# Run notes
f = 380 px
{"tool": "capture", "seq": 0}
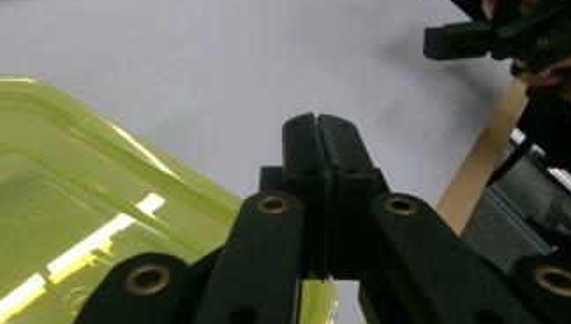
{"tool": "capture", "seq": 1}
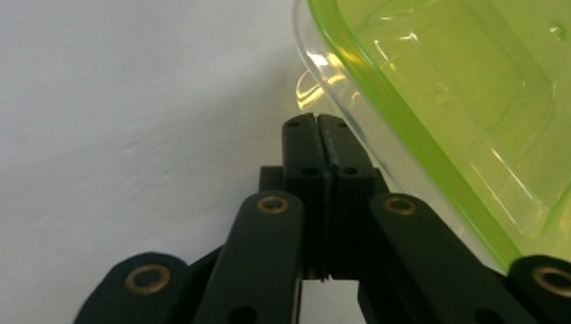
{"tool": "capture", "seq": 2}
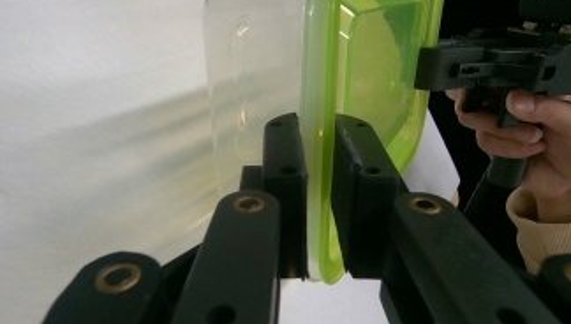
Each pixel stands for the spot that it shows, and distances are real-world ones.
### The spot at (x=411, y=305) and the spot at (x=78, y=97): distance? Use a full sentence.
The distance separating the spot at (x=411, y=305) and the spot at (x=78, y=97) is roughly 137 mm.

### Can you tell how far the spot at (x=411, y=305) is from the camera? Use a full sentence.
From the look of it, the spot at (x=411, y=305) is 73 mm from the camera.

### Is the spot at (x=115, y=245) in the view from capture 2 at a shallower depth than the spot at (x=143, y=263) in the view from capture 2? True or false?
false

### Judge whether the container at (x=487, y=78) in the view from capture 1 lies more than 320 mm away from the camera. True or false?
false

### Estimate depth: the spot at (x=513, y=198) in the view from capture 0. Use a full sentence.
Seen from the camera, the spot at (x=513, y=198) in the view from capture 0 lies at a depth of 1241 mm.

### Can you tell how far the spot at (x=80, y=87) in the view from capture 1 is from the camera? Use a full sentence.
The spot at (x=80, y=87) in the view from capture 1 appears at a camera distance of 111 mm.

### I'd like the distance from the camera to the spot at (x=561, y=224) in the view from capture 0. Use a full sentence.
The spot at (x=561, y=224) in the view from capture 0 sits 1281 mm from the camera.

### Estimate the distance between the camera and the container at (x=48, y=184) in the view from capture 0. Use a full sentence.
From the lens, the container at (x=48, y=184) in the view from capture 0 is about 170 mm away.

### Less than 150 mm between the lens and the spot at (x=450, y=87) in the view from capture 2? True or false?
false

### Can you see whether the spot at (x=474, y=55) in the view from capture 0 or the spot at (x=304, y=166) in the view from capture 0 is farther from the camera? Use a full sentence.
Comparing the spot at (x=474, y=55) in the view from capture 0 with the spot at (x=304, y=166) in the view from capture 0, the object at greater depth is the spot at (x=474, y=55) in the view from capture 0.

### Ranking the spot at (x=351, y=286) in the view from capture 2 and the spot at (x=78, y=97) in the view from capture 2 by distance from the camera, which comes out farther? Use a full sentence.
Between the spot at (x=351, y=286) in the view from capture 2 and the spot at (x=78, y=97) in the view from capture 2, the object deeper in the scene is the spot at (x=351, y=286) in the view from capture 2.

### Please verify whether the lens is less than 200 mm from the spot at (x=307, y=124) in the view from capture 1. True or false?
true

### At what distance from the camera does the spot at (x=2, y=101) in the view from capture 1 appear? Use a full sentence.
The estimated depth of the spot at (x=2, y=101) in the view from capture 1 from the camera is 103 mm.

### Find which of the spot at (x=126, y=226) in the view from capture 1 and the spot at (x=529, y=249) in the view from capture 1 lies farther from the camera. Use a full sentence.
Of the two, the spot at (x=126, y=226) in the view from capture 1 and the spot at (x=529, y=249) in the view from capture 1, the farther is the spot at (x=529, y=249) in the view from capture 1.

